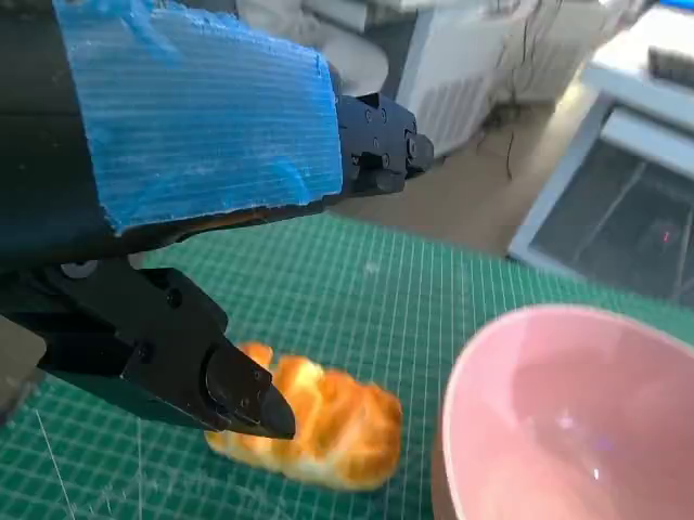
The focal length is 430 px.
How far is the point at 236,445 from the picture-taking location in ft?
0.659

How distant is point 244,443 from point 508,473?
14.1cm

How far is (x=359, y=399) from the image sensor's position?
21.6 centimetres

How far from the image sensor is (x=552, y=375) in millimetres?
239

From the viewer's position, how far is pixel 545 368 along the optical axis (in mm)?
237

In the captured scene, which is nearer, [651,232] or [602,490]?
[602,490]

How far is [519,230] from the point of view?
1188 millimetres

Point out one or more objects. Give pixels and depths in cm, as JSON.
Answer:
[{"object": "bowl", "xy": [575, 424], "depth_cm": 24.6}]

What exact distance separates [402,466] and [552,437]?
9.0 centimetres

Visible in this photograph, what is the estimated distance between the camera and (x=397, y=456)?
21.3 cm

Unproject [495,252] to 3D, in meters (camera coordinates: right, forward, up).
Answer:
(0.448, 1.274, 0.029)

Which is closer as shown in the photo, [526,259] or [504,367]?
[504,367]

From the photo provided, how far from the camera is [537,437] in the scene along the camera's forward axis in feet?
0.797

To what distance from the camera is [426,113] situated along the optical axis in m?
1.247

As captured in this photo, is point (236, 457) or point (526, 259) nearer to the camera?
point (236, 457)

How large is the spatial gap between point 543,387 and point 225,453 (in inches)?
6.98

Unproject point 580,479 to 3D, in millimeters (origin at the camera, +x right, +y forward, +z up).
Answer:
(131, 235, -121)

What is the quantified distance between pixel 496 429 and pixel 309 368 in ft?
0.352
